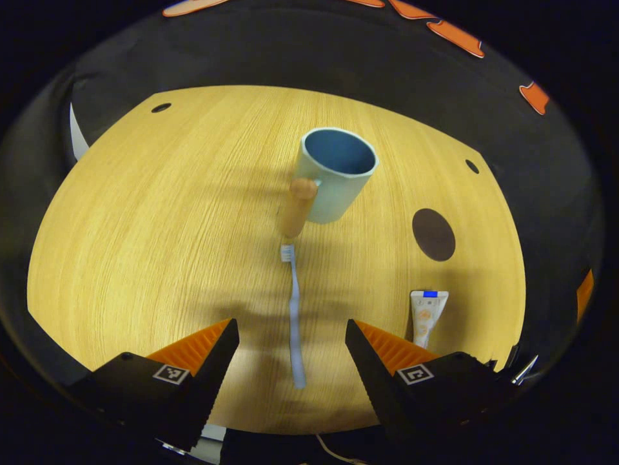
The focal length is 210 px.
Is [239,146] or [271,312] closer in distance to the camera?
[271,312]

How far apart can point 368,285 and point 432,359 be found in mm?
147

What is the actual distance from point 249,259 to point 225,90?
499 mm

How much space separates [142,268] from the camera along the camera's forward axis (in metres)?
0.176

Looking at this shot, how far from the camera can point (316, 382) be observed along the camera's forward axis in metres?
0.162

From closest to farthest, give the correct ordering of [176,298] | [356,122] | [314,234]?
[176,298] < [314,234] < [356,122]

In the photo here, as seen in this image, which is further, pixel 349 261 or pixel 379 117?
pixel 379 117

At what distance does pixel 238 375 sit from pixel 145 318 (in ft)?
0.411

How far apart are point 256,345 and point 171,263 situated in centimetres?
13.8

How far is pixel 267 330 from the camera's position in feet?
0.595

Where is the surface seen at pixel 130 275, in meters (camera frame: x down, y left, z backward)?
(0.058, 0.210, -0.168)

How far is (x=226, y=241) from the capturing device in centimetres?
21.5

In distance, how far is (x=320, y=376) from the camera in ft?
0.546

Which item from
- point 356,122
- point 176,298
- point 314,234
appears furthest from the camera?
point 356,122

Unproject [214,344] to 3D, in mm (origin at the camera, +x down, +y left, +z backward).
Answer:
(79, 57, -99)

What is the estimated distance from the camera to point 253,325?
0.593 feet

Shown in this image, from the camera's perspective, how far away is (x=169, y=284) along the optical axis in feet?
0.586

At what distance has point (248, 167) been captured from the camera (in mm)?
266

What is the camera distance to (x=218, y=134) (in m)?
0.290

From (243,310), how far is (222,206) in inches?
5.52

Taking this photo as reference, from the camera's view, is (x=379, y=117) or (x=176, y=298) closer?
(x=176, y=298)

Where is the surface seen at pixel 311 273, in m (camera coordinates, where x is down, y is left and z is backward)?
(0.050, -0.002, -0.217)

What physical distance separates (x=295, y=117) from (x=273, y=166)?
16.9cm
